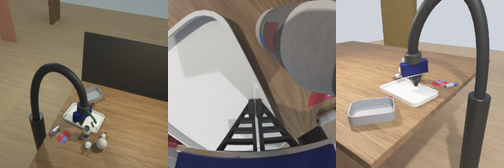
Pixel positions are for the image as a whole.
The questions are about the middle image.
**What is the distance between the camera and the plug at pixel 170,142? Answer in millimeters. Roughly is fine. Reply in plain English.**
142 millimeters.

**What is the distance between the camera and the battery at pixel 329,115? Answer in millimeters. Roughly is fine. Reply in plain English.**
169 millimeters.

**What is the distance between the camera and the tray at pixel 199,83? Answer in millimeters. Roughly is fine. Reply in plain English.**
106 millimeters.

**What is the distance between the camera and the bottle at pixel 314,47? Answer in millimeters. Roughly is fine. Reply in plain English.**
30 millimeters.

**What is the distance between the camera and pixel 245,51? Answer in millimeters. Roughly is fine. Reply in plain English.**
100 millimeters.

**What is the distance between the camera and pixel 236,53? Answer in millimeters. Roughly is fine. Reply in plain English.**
97 millimeters.

